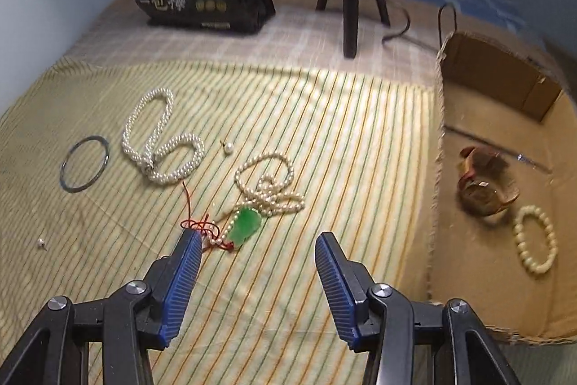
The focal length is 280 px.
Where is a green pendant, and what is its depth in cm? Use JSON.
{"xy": [248, 220], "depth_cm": 19.9}
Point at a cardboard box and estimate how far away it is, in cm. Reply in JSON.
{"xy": [468, 248], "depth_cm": 14.9}
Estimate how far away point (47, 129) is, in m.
0.309
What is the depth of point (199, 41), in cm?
35.5
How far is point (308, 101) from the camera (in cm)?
25.5
